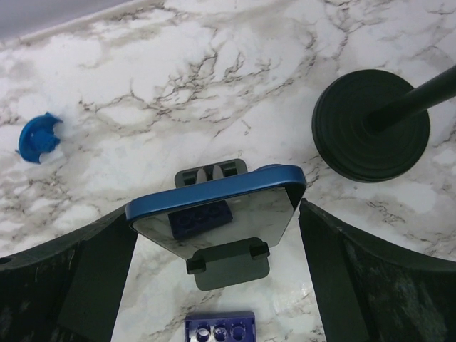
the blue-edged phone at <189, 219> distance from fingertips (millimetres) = 38
